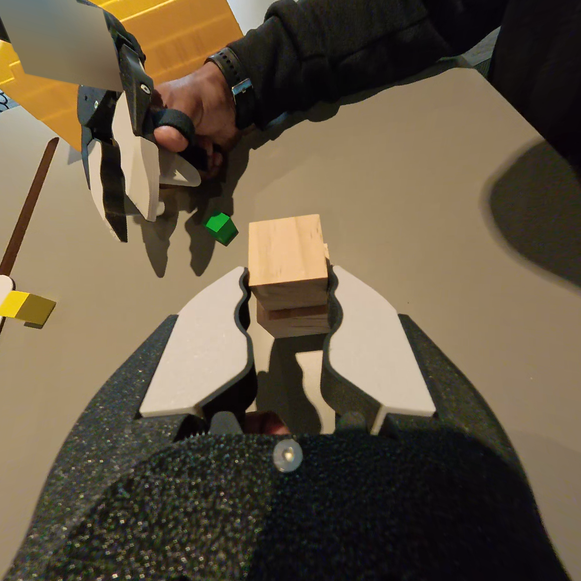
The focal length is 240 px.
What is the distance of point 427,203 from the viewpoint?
0.23 meters

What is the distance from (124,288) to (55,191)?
22.4 centimetres

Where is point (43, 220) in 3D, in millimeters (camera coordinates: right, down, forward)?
(-319, -90, 314)

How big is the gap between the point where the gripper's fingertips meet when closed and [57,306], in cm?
26.6

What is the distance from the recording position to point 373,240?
21.9 cm

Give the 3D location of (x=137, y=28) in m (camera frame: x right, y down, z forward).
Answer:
(-0.169, -0.289, 0.269)

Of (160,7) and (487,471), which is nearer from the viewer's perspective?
(487,471)

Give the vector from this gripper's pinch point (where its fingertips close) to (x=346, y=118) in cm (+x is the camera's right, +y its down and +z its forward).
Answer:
(6.7, -19.6, 14.7)

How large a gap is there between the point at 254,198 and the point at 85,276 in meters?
0.20

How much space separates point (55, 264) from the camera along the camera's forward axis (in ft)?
0.91

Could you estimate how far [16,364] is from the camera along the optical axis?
0.23 metres

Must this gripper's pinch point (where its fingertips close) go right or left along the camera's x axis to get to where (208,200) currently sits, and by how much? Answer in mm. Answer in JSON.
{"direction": "left", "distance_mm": 93}

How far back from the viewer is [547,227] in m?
0.20

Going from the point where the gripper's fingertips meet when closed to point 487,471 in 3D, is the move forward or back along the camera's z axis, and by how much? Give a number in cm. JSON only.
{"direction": "back", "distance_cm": 9.2}

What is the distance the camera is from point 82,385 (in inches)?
8.33

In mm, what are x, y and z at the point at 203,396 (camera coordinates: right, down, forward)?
(-23, 28, 65)

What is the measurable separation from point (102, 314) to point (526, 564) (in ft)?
0.98

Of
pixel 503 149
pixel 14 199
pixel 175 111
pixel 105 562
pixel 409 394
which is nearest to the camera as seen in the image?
pixel 105 562

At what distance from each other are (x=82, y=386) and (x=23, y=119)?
54.9 centimetres

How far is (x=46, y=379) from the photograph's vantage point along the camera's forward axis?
22.0cm

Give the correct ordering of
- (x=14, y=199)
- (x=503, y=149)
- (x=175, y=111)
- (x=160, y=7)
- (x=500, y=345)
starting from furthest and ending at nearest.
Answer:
(x=14, y=199) → (x=160, y=7) → (x=503, y=149) → (x=175, y=111) → (x=500, y=345)

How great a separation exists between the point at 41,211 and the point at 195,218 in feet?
0.76

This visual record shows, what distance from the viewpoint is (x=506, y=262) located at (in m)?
0.19

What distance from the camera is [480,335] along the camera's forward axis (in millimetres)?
173

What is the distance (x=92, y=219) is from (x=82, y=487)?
0.35 meters

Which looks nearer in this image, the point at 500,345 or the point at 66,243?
the point at 500,345

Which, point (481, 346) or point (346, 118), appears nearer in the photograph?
point (481, 346)
